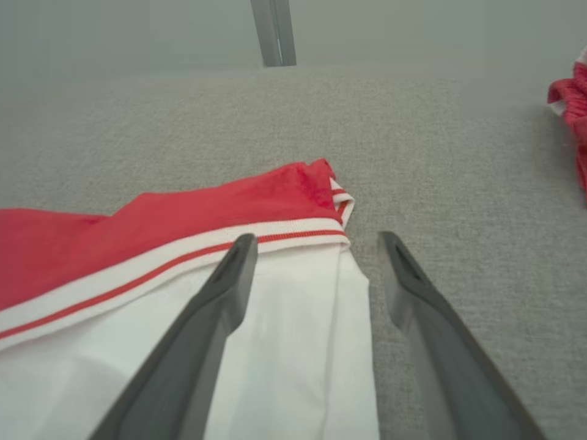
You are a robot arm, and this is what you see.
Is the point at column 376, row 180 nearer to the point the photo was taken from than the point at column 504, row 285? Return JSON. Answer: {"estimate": false}
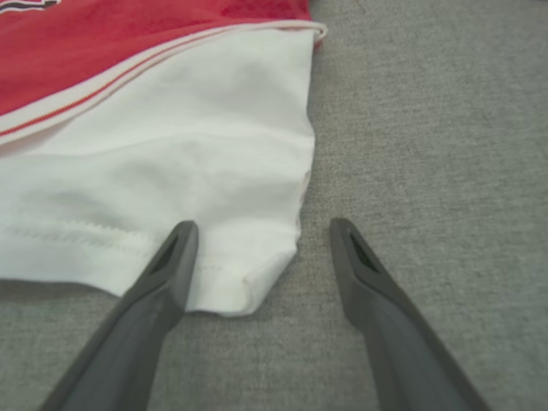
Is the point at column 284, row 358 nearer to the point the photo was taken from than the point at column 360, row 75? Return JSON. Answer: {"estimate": true}
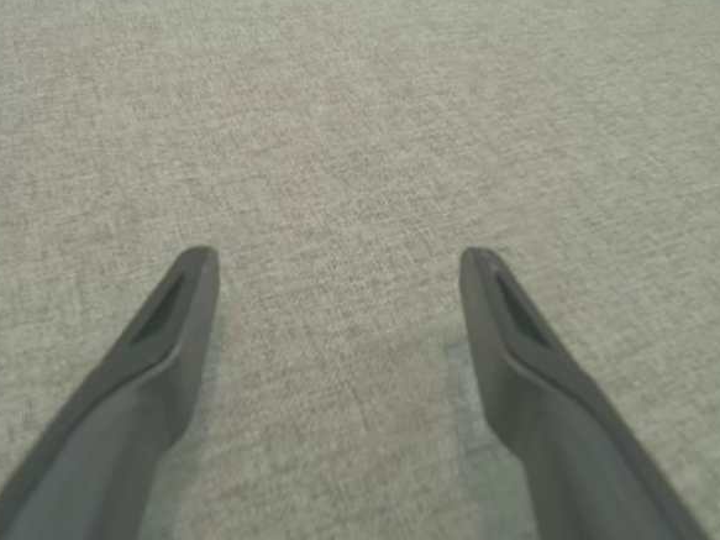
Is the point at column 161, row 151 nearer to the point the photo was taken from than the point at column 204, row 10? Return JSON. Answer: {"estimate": true}
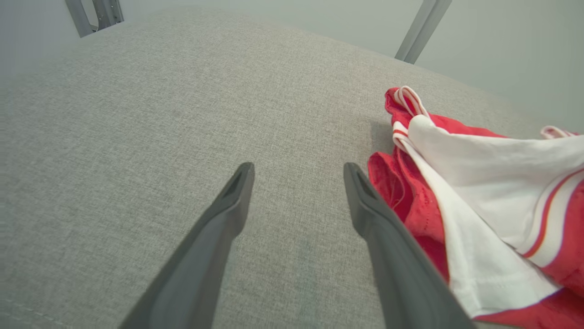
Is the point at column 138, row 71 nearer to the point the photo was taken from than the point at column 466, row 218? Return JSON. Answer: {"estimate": false}
